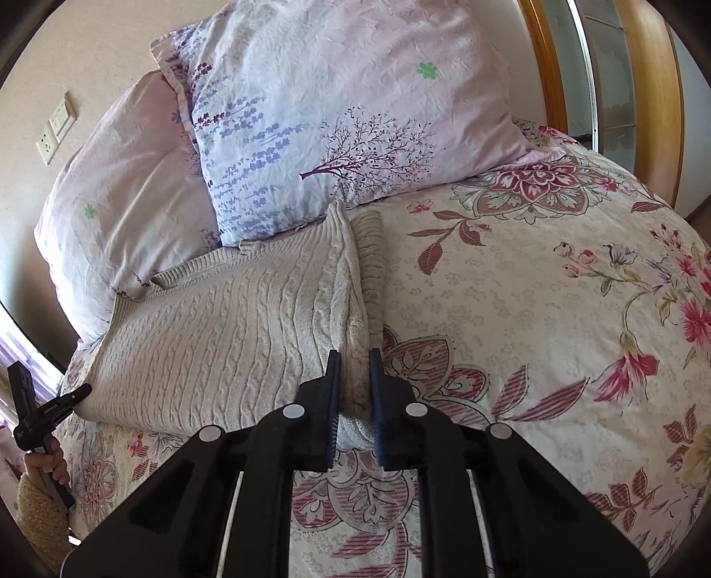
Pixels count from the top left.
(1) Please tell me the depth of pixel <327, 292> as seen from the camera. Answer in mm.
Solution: 197 mm.
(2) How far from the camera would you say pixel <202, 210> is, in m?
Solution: 0.332 m.
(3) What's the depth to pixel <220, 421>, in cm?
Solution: 16.0 cm.
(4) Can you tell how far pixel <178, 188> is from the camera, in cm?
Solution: 30.7 cm.
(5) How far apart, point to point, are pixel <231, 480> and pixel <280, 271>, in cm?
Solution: 20.2 cm.
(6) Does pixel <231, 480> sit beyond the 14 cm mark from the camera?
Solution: No.
